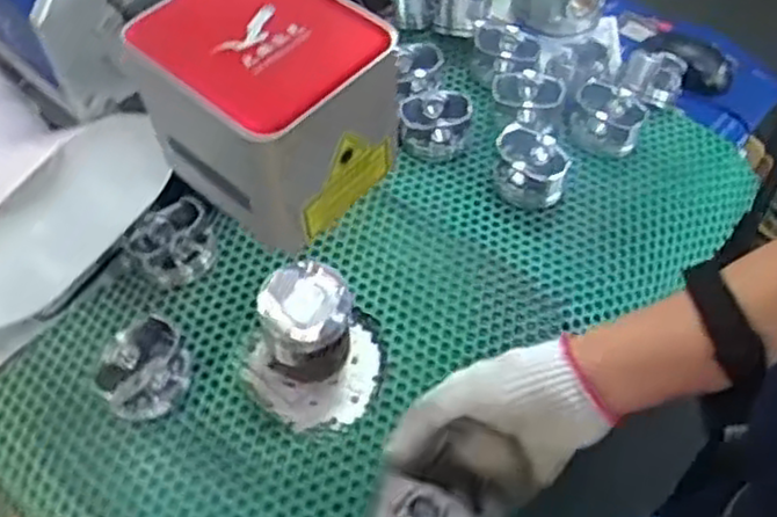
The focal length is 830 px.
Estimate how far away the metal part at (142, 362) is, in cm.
67.9
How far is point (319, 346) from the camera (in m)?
0.641
